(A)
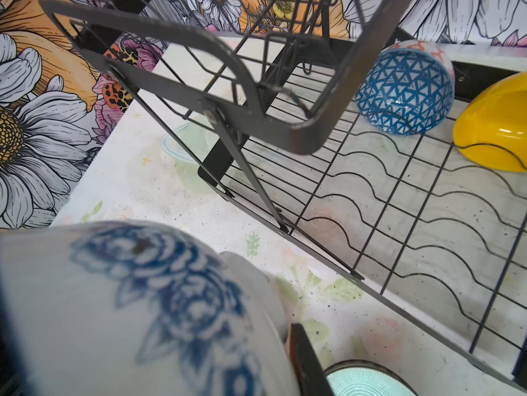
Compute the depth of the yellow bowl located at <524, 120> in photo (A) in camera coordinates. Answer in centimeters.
~24.3 cm

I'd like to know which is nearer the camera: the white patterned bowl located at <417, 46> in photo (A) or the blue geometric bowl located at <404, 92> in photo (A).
the white patterned bowl

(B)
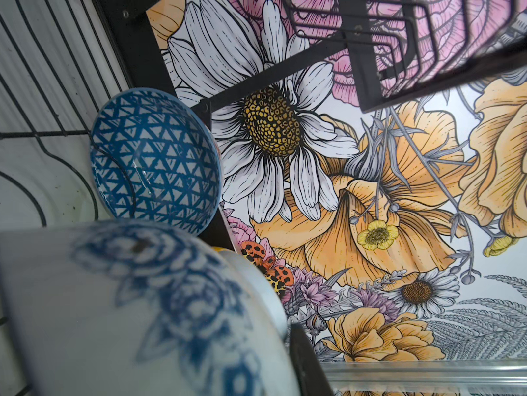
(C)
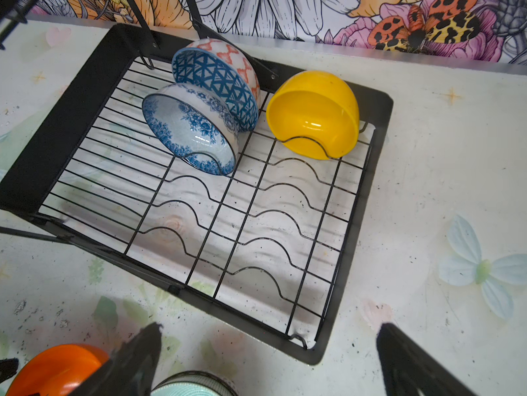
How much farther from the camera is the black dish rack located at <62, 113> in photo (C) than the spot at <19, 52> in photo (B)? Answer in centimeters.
14.8 cm

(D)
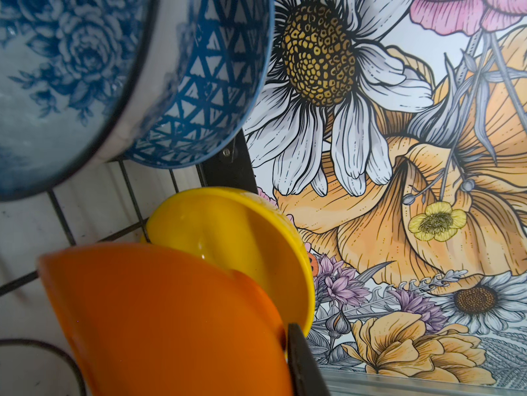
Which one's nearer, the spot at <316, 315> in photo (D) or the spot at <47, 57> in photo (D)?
the spot at <47, 57> in photo (D)

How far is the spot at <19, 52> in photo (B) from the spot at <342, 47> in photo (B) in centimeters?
~23.3 cm

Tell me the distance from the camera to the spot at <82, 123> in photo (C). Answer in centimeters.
~34.0 cm

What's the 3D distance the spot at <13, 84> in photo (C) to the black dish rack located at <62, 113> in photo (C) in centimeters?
~23.1 cm

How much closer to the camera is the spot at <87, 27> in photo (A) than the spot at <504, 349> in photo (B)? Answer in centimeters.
24.7 cm

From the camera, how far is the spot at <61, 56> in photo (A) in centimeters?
~48.9 cm

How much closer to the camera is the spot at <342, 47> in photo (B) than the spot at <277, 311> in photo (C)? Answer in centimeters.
8.3 cm

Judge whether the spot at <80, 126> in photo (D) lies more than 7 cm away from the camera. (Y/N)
Y

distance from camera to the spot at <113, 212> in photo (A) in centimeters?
~45.0 cm

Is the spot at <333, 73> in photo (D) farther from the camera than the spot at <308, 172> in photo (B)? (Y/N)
N

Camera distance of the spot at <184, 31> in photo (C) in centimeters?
~44.9 cm

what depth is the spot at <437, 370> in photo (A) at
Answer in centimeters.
~22.3 cm

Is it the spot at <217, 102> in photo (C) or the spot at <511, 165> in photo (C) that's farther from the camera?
the spot at <511, 165> in photo (C)

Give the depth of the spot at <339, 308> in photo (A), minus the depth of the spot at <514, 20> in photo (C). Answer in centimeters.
-4.5 cm

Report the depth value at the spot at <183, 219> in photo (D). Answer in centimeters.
~13.8 cm

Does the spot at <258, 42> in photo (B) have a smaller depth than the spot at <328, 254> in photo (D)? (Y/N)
Y

